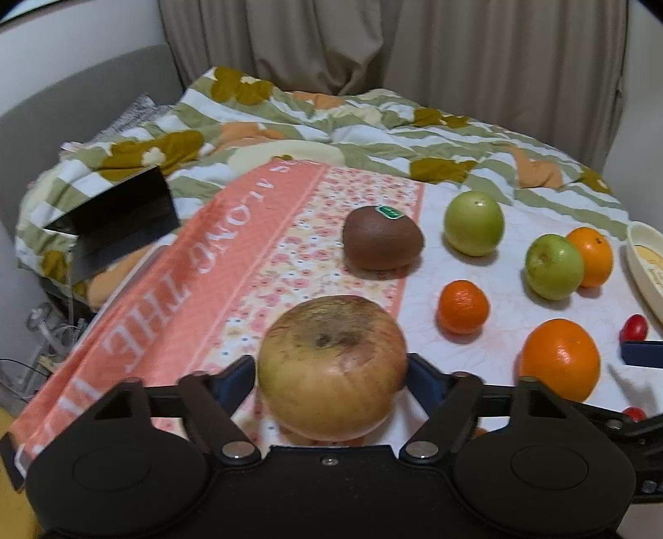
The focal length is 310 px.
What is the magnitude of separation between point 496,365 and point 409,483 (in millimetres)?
159

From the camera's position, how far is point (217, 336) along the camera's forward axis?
19.5 centimetres

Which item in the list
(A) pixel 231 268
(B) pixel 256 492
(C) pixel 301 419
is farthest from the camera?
(A) pixel 231 268

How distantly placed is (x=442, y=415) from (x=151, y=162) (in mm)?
946

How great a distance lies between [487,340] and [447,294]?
0.154 feet

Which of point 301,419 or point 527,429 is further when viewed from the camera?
point 301,419

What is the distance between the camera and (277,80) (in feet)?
3.965

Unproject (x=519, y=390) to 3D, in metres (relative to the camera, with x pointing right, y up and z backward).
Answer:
(0.060, -0.038, -0.081)

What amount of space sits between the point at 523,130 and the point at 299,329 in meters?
1.520

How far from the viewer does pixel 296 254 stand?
0.250 meters

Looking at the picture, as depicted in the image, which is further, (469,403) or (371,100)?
(371,100)

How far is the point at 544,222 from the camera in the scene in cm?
29.1

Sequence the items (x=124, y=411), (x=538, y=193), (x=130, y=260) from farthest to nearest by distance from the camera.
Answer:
(x=538, y=193) → (x=130, y=260) → (x=124, y=411)

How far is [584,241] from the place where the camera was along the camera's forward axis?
0.675 feet

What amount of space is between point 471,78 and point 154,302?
144.0 centimetres

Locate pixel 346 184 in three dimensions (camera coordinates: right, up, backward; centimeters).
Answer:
(1.6, 9.2, -32.8)

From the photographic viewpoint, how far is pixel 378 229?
216 mm

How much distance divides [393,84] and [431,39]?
0.289 meters

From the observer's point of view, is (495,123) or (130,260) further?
(495,123)

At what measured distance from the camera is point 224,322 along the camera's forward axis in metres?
0.203

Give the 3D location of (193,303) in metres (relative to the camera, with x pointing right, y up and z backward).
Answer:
(-0.102, -0.024, -0.214)

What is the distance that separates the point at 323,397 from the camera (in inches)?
4.30

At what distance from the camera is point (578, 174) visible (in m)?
0.785
